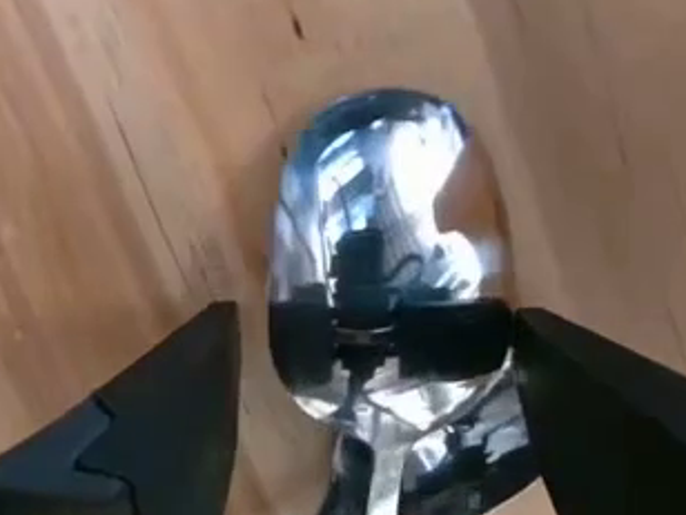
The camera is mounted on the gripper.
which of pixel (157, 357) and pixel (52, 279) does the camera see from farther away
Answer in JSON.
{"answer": "pixel (52, 279)"}
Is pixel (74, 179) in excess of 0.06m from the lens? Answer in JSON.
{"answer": true}
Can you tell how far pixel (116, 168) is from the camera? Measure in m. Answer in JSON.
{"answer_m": 0.104}
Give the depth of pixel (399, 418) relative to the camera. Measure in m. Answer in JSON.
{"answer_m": 0.107}
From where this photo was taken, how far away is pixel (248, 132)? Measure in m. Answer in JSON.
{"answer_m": 0.105}
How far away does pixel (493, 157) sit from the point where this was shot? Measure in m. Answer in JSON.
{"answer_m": 0.111}
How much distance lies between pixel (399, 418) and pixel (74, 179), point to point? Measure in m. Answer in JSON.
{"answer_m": 0.059}
